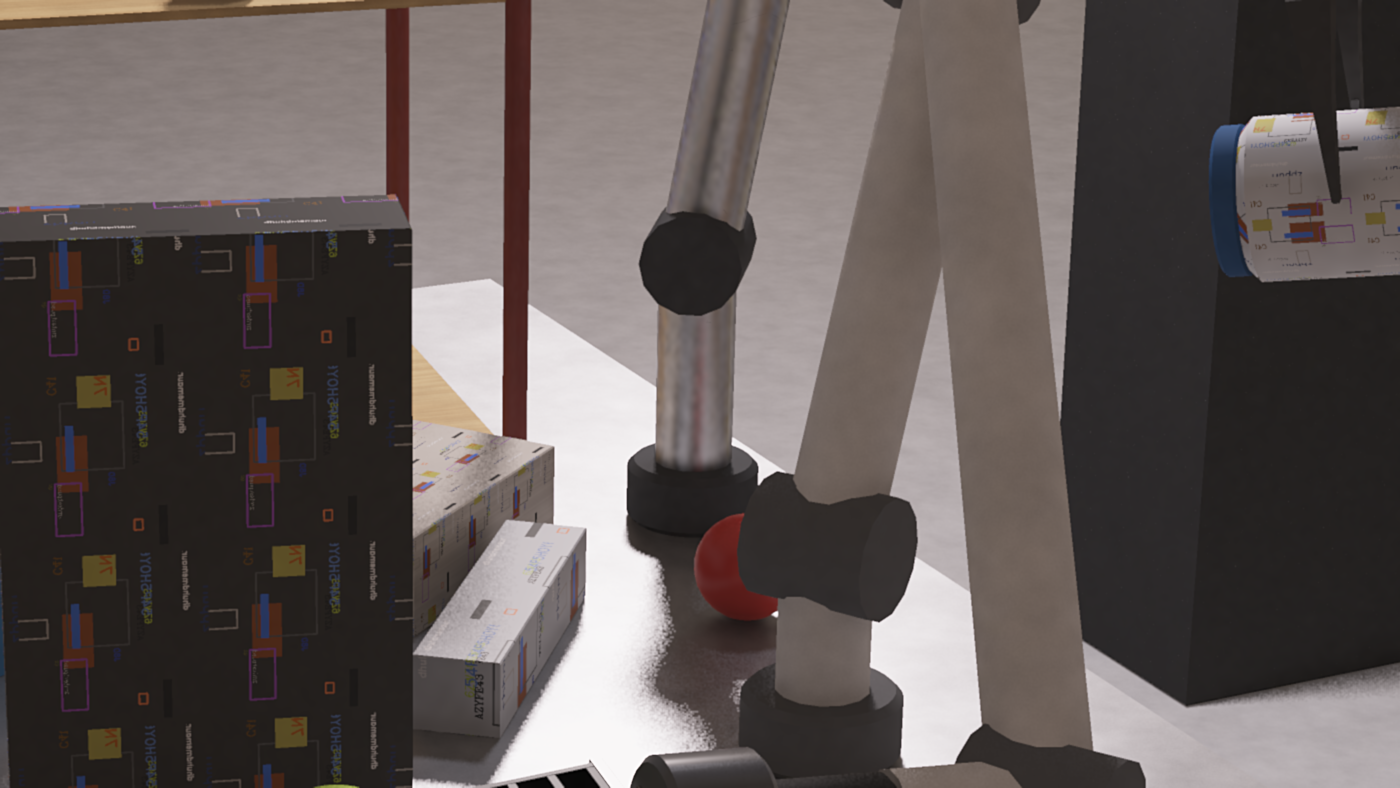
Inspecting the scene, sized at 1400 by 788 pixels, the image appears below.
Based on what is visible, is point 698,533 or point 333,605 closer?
point 333,605

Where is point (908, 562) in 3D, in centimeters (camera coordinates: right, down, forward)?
(10.0, 8.1, 172.2)

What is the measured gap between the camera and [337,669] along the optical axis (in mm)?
1636

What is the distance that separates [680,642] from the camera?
6.165ft

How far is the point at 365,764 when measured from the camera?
65.14 inches

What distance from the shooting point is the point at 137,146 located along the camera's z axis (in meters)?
5.82

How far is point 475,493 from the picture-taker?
1.92m

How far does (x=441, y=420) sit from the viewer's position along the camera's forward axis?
2.18 meters

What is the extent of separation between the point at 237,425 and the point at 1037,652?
14.48 inches

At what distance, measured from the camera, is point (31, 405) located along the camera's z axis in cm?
156.7

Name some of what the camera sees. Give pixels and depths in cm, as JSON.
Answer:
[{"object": "jar", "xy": [1293, 199], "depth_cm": 190.5}]

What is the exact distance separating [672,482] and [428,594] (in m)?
0.19

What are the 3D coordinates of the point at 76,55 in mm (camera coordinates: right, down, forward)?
(-1108, -602, 6390)

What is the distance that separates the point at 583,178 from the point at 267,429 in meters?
4.12

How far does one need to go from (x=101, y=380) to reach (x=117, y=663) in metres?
0.13

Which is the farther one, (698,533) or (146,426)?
(698,533)

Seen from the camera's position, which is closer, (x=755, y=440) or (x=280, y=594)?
(x=280, y=594)

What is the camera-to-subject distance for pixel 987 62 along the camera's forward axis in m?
1.67
